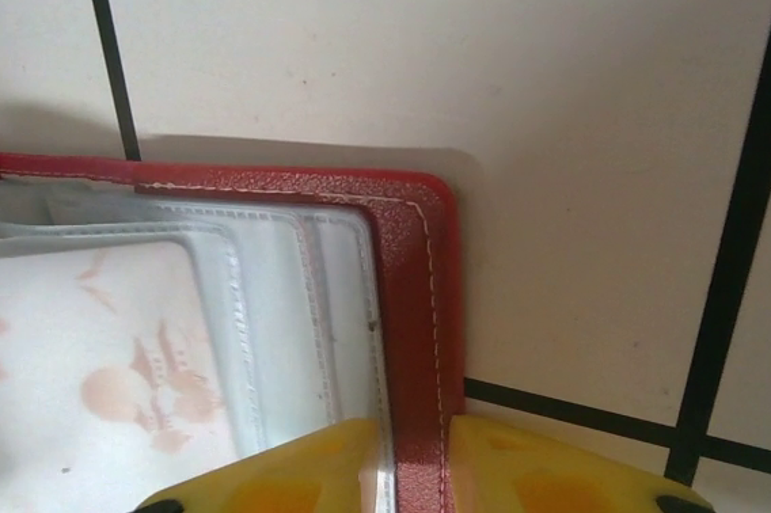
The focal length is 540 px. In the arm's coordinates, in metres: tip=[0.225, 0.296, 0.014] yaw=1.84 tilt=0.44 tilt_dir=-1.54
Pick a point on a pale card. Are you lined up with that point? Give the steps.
Pale card: at (94, 379)
Spot straight below the gripper: (415, 445)
Offset right in the picture ~ -0.054 m
Offset up in the picture ~ 0.011 m
Picture right, in the arm's axes = (cos(yaw), sin(yaw)) = (cos(1.84), sin(1.84)) = (-0.266, 0.964)
Picture up, in the arm's axes = (-sin(yaw), cos(yaw)) = (-0.964, -0.266)
Move = offset right * picture right + offset up * picture up = -0.054 * (-0.266, 0.964) + 0.011 * (-0.964, -0.266) = (0.004, -0.055) m
Goal = tip + move = (0.225, 0.296) + (0.004, -0.055) = (0.229, 0.241) m
Distance to move = sqrt(0.004**2 + (-0.055)**2) = 0.055 m
Lined up (within 0.02 m)? 0.055 >= 0.02, so no
